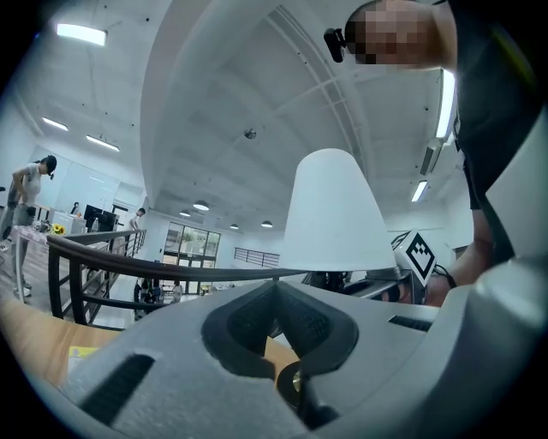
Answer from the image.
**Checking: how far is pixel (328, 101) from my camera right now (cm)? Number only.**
156.9

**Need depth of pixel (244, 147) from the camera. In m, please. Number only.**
3.236

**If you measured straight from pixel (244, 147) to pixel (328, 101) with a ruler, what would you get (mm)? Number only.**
2366

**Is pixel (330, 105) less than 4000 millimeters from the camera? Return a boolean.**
true

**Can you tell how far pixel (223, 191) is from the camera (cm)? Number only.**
559.7

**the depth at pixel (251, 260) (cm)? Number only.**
719.3

